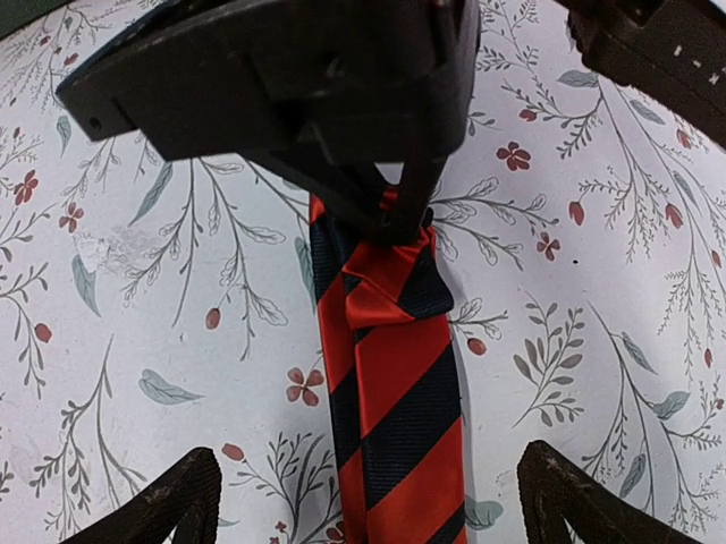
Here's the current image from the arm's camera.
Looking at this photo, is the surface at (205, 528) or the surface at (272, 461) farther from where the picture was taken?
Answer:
The more distant is the surface at (272, 461).
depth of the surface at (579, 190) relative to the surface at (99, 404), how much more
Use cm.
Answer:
My estimate is 4.3 cm.
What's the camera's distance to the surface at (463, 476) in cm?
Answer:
11.6 cm, roughly.
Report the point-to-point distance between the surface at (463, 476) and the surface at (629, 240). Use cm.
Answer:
I'd say 13.5 cm.
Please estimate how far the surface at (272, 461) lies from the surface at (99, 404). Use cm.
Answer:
About 7.4 cm.
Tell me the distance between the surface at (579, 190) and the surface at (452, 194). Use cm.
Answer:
~6.7 cm
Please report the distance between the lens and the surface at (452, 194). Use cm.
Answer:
Close to 15.8 cm.
